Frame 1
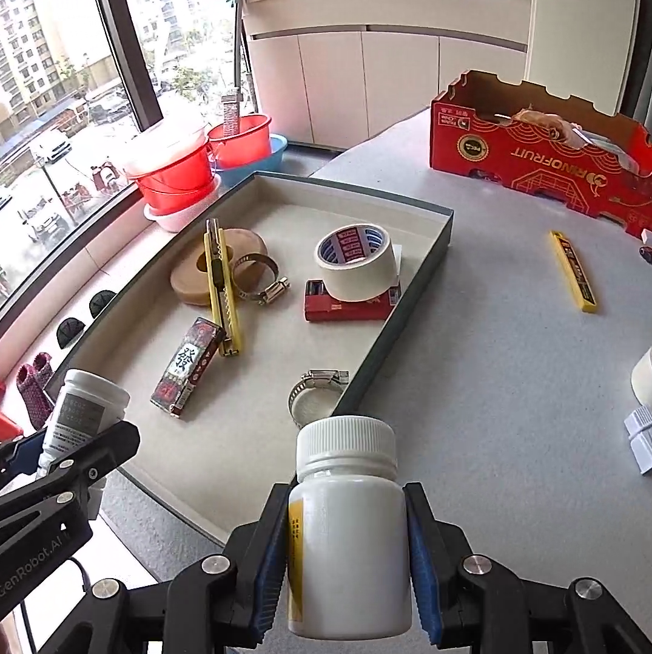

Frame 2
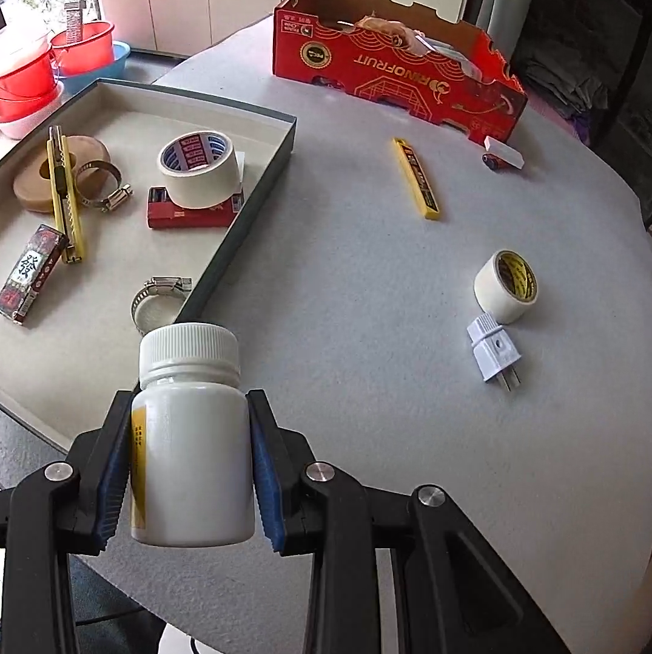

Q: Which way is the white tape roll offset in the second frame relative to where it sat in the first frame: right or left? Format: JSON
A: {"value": "left"}
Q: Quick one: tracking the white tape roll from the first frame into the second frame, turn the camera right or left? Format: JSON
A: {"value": "left"}
